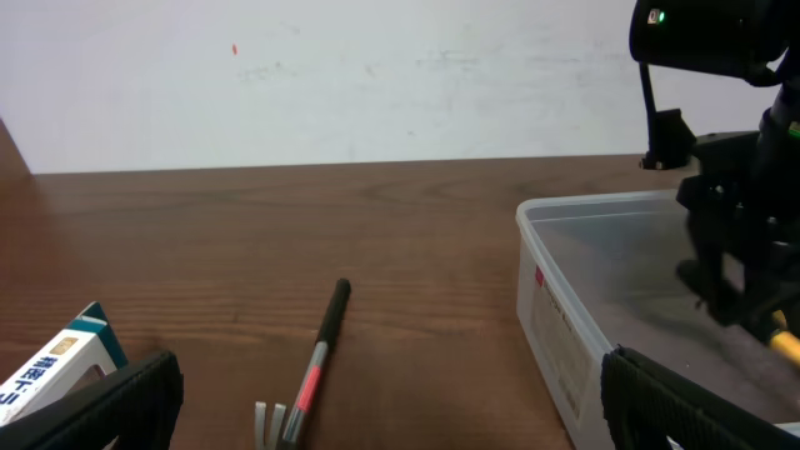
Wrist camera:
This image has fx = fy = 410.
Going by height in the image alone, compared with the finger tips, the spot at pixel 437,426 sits lower.
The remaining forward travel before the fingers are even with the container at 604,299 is 22.1 centimetres.
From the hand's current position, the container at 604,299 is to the right.
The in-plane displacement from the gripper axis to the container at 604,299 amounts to 17.8 centimetres to the right and 14.3 centimetres down.
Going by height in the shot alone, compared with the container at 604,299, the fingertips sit lower.
